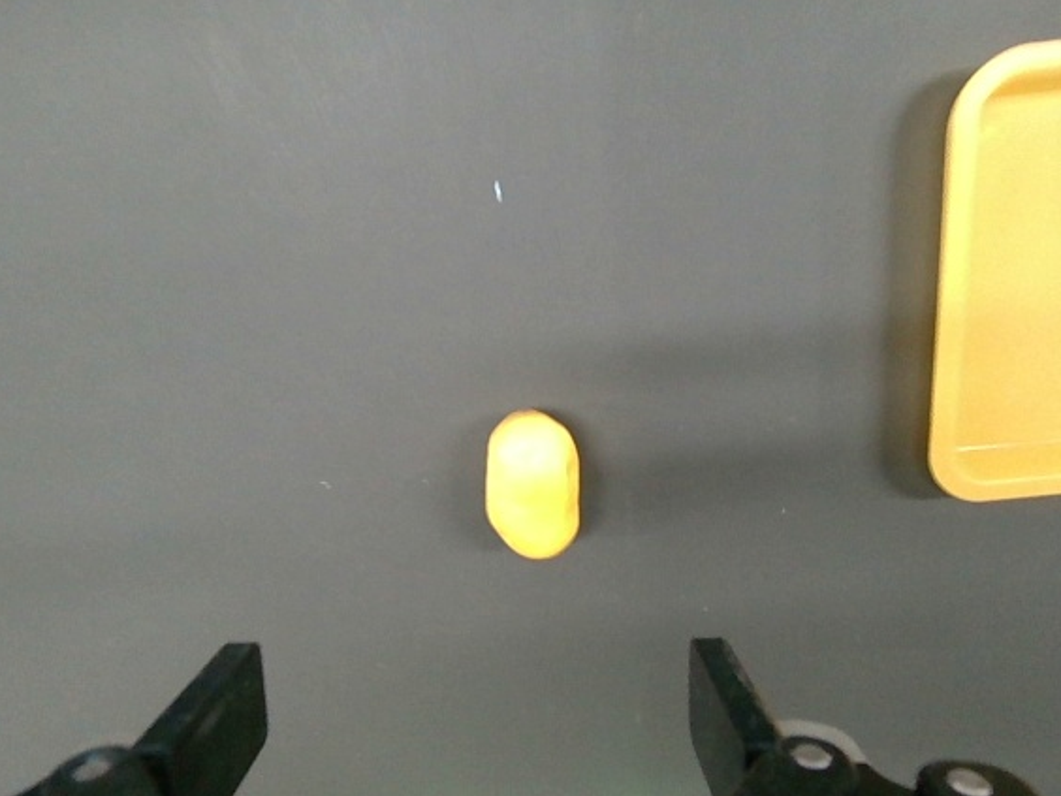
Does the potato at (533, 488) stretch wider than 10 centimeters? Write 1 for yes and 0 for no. 0
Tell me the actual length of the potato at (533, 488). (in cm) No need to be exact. 9 centimeters.
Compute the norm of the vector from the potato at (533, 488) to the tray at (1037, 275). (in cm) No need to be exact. 33 centimeters.
